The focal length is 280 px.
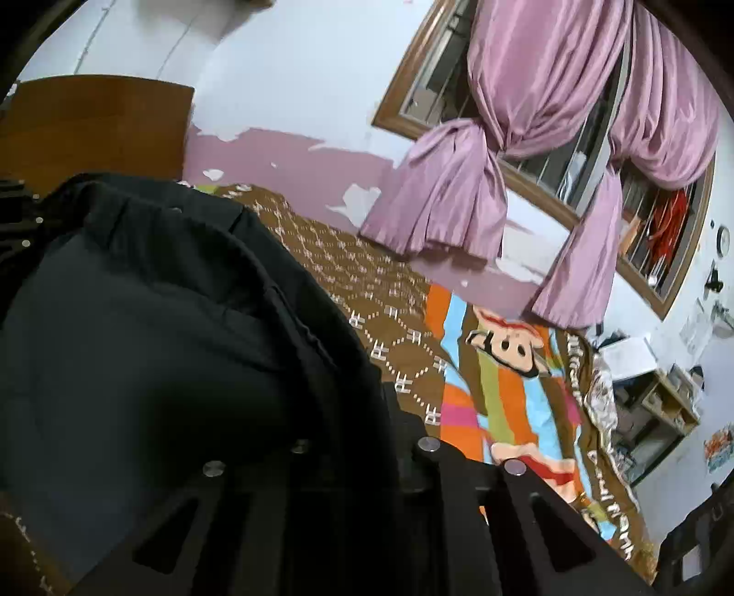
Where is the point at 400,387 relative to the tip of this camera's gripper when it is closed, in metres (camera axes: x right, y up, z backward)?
(0.056, -0.065, -0.284)

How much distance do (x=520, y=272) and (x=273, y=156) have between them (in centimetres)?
111.0

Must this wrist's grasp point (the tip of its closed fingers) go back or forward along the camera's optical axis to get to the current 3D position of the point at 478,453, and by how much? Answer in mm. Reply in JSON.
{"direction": "forward", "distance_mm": 206}

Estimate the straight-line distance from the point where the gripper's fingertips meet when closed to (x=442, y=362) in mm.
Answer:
359

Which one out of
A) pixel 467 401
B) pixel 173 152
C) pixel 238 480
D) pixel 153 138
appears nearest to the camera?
pixel 238 480

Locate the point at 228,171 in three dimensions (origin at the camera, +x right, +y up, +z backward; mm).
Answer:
(-599, 662, -1024)

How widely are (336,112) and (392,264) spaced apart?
0.642 meters

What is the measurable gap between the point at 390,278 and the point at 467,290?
0.451m

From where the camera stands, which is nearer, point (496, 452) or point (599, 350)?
point (496, 452)

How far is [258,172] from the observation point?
39.78 inches

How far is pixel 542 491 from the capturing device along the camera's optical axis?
5.1cm

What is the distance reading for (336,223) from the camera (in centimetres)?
106.0

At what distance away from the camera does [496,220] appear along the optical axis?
878 millimetres

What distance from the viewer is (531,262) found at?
0.962m

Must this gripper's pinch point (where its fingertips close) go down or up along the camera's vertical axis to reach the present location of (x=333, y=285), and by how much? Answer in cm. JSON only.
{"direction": "up", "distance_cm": 11.3}

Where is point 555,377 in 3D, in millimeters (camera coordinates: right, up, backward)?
(616, -184, -732)

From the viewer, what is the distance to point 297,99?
84.2 centimetres

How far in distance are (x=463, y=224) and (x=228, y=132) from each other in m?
1.068

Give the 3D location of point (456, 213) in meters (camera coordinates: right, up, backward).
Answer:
(0.318, 0.359, -0.871)

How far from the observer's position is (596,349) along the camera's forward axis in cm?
89.3

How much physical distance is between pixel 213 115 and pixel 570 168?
1607mm

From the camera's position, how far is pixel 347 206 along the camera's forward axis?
102.2 cm

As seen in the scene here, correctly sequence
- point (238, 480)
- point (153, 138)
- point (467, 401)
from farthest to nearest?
point (153, 138), point (467, 401), point (238, 480)

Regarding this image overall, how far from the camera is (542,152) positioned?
74.9cm

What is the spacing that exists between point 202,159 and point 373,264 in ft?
3.254

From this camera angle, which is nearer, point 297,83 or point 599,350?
point 297,83

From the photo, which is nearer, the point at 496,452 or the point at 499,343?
the point at 496,452
